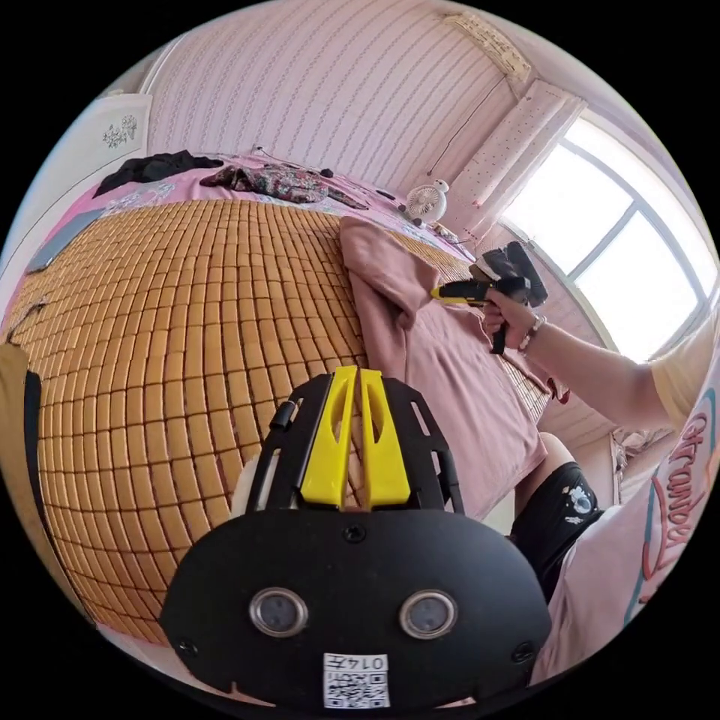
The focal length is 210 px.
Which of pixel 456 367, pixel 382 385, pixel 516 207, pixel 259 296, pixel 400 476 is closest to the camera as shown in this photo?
pixel 400 476

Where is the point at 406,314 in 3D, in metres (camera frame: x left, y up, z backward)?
(-0.070, 0.083, -0.322)

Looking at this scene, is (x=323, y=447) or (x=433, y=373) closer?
(x=323, y=447)

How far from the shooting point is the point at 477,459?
260 mm

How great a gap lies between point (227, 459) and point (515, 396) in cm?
53.6

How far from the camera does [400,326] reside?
321 mm

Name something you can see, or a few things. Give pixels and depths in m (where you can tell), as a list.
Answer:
- raised sleeve (379, 262)
- hoodie (451, 375): 0.328 m

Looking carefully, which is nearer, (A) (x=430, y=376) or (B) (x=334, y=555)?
(B) (x=334, y=555)

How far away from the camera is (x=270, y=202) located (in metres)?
0.440

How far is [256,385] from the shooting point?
19.1 cm

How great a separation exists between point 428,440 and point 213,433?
175mm

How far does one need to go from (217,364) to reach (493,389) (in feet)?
1.487

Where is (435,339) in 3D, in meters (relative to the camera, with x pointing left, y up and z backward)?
(-0.134, 0.051, -0.368)

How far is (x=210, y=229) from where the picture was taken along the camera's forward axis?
0.932ft

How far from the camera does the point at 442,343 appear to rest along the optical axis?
1.213 feet

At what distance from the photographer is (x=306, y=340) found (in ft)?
0.817

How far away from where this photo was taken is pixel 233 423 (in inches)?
6.50

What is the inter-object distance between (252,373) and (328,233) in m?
0.412
